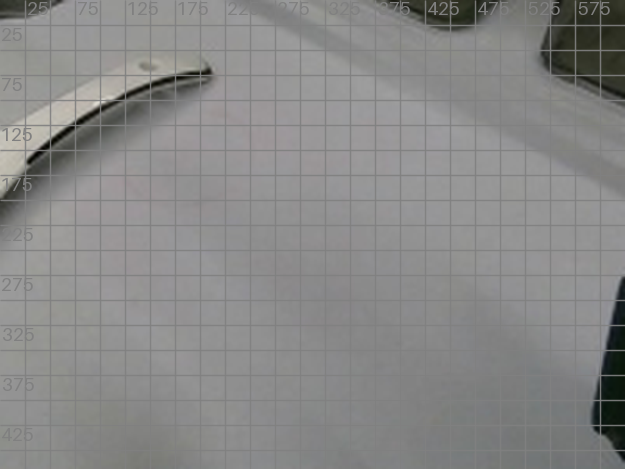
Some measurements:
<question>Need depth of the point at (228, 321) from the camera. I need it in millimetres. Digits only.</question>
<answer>161</answer>
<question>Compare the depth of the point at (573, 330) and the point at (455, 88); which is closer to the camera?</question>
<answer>point at (573, 330)</answer>
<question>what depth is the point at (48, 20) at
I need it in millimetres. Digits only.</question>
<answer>243</answer>
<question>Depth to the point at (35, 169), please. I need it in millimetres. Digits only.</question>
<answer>194</answer>
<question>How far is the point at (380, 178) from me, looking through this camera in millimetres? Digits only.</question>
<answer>190</answer>
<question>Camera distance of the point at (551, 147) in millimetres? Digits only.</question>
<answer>196</answer>
